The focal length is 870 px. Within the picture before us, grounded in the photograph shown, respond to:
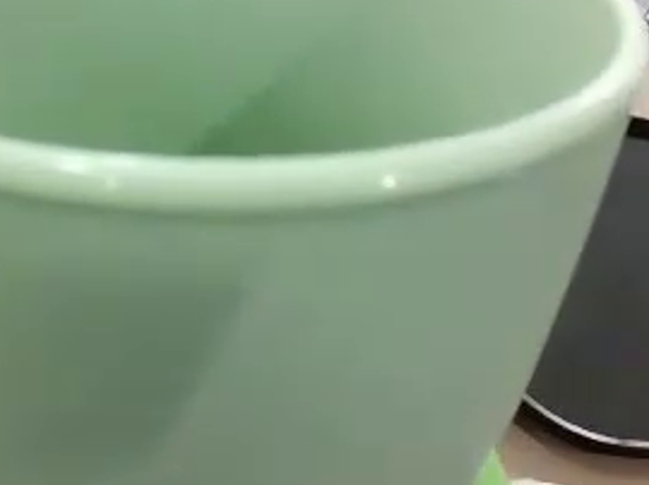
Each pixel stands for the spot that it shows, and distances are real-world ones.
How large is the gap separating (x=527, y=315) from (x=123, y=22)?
2.76 inches

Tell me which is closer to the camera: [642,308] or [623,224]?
[642,308]

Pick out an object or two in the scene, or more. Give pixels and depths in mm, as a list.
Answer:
- tumbler (198, 258): 51 mm

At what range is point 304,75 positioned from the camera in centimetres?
11.8

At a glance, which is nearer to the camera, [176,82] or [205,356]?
[205,356]

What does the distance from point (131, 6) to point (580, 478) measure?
31.3cm

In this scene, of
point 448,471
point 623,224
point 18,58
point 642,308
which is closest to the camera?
point 448,471

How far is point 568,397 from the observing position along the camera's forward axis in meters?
0.394

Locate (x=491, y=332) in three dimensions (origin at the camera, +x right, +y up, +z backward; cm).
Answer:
(1.3, -0.7, -6.6)

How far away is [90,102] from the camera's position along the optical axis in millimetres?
115

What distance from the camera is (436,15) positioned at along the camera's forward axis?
0.344ft

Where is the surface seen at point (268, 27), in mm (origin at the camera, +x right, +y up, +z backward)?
(-7, 29, -115)

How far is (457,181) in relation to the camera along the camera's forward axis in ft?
0.173

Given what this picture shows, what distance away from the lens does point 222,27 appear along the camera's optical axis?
0.115 metres

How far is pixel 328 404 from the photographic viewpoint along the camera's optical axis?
0.062 metres

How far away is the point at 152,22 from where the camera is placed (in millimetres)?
113

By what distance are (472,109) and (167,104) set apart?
0.142 feet
